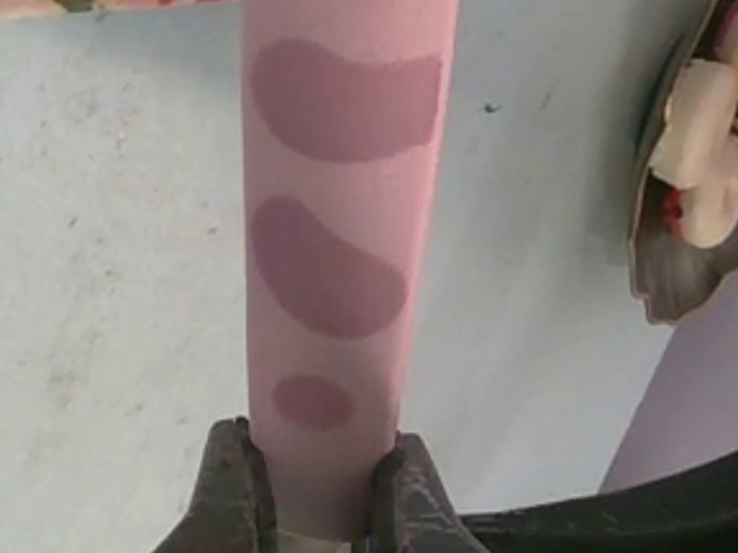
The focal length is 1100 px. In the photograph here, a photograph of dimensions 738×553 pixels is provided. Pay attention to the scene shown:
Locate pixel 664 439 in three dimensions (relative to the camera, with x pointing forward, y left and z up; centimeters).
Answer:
(85.3, -23.0, -12.7)

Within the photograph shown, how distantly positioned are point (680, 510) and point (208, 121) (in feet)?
0.658

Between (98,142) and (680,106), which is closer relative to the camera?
(98,142)

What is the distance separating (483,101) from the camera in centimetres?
48.5

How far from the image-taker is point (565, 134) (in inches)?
21.81

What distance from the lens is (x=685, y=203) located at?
2.096 feet

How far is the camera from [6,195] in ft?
1.020

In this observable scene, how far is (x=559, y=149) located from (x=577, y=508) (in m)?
0.342

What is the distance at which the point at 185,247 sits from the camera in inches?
14.79

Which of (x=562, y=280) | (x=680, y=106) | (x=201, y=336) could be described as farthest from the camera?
(x=562, y=280)

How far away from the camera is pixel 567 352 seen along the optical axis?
670 mm

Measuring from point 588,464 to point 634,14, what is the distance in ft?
1.139

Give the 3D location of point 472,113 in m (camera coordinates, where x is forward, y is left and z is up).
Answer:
(0.483, -0.045, 0.070)

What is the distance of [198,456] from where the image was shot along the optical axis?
42.8 cm

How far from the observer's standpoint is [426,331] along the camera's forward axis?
52.6 centimetres

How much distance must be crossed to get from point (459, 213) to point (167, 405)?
0.570 feet

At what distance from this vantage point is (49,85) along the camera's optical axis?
0.308m

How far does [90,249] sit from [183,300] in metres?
0.051

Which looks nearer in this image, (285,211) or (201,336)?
(285,211)

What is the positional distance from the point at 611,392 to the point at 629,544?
54.1cm

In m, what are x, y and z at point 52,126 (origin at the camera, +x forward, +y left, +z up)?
(0.314, 0.090, 0.042)

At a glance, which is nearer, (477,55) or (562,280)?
(477,55)

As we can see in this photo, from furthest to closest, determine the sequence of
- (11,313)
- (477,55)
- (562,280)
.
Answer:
(562,280)
(477,55)
(11,313)
